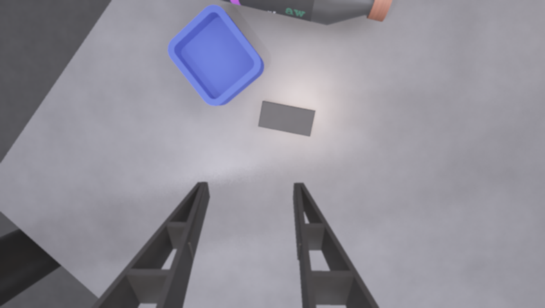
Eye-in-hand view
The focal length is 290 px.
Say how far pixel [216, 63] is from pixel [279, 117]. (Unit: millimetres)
84 mm
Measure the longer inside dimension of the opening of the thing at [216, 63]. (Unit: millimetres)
64 mm
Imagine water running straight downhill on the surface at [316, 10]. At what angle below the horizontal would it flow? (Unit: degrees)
57 deg
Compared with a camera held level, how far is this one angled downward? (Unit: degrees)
78 deg
